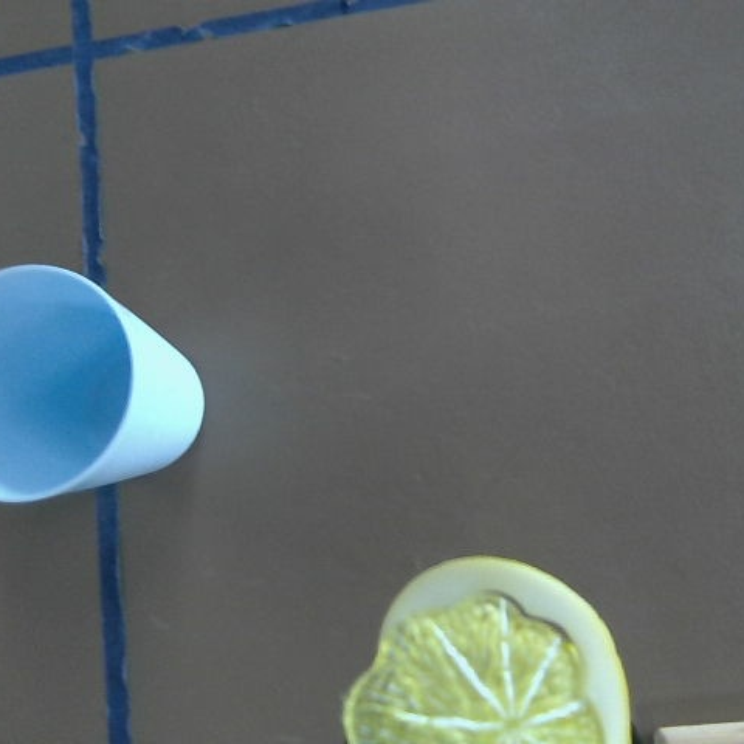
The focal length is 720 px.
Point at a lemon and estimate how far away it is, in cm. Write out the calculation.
Location: (493, 654)
Edges: (378, 650), (614, 650)
Apparent span = 614 - 378 = 236 px
Real span ~ 5.0 cm
Depth = focal length * real span / apparent span = 720 * 5.0 / 236 = 15.3 cm
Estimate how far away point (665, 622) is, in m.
0.283
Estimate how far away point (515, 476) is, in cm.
29.6
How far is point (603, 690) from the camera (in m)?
0.143
